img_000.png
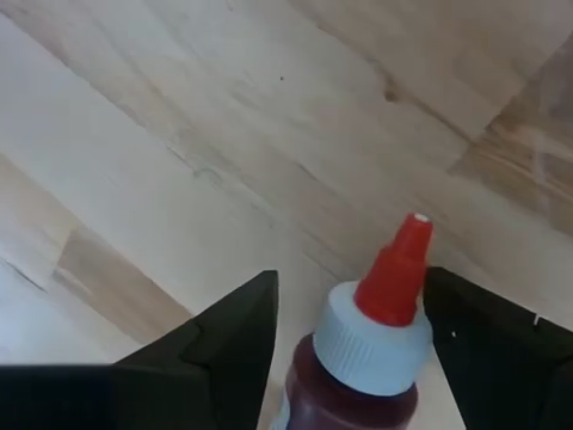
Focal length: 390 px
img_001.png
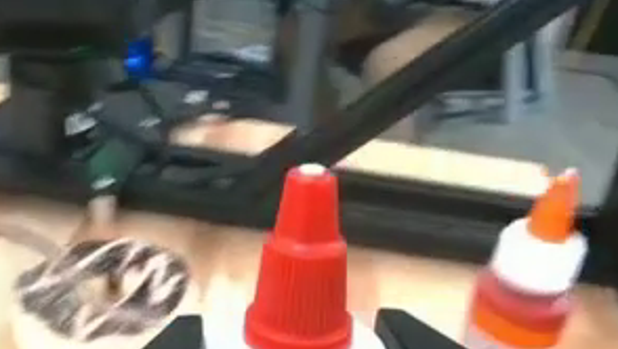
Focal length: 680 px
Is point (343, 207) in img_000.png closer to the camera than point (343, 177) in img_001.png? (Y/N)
Y
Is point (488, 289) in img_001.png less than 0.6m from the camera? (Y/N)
Y
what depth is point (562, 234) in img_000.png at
~0.089m
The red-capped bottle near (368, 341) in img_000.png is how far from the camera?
~0.088m
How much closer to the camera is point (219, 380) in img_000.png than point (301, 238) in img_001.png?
0.028m
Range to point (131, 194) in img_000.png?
~0.129m
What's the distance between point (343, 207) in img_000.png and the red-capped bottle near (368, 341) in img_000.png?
~0.037m
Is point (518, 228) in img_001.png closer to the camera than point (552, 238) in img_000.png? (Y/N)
N
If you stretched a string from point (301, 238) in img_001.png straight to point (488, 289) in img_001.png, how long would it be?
~0.188m
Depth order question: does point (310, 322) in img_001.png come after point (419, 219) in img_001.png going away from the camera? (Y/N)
N
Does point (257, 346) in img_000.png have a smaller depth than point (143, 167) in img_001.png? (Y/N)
Y
